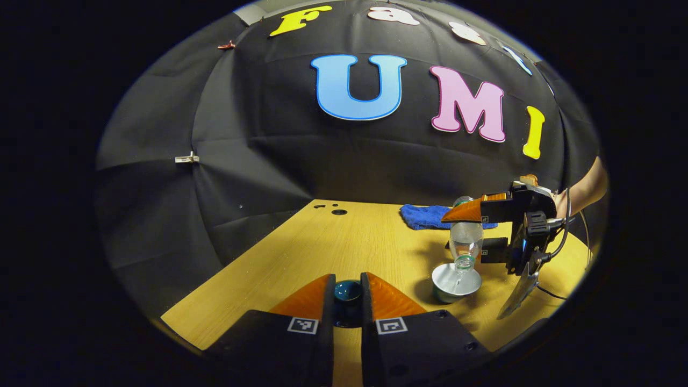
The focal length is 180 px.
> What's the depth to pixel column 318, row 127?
54.7 centimetres
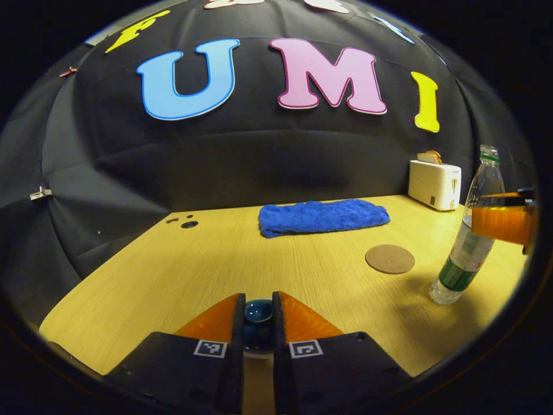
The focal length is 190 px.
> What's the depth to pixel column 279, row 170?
53.5 centimetres
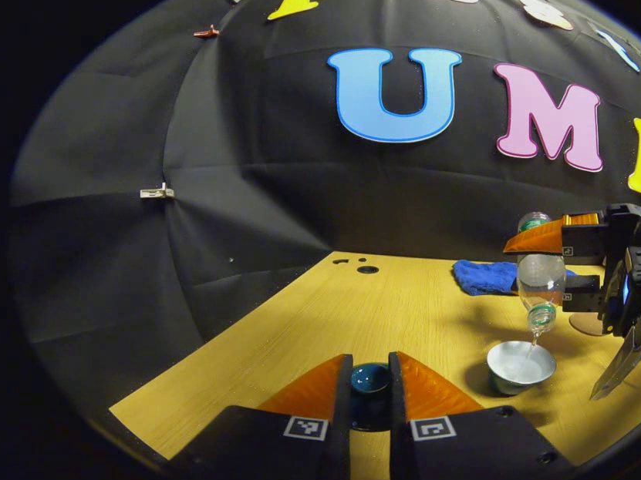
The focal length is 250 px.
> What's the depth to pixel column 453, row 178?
51.4 centimetres
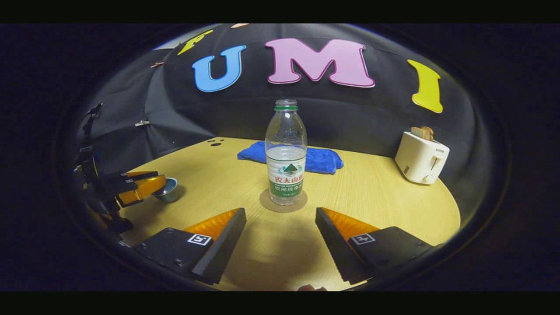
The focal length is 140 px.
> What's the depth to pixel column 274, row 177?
22.6 centimetres
